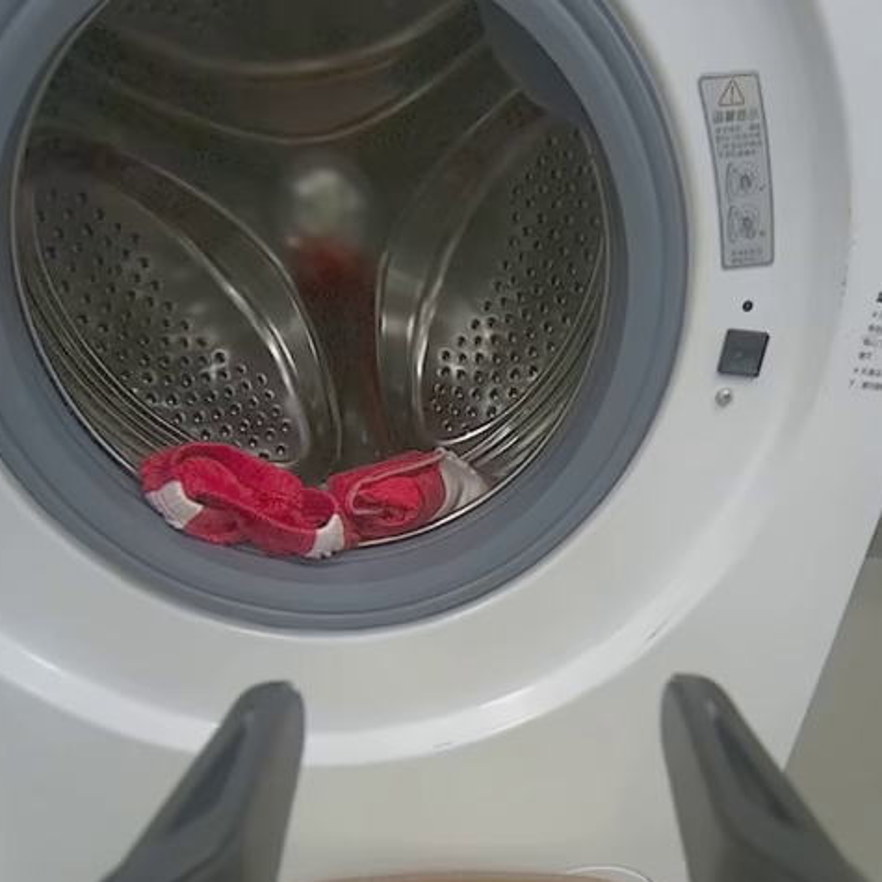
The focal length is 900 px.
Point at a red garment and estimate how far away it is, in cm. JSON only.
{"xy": [225, 498], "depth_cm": 48.9}
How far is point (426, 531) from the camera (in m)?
0.51
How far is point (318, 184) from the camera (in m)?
0.70
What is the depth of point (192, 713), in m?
0.49
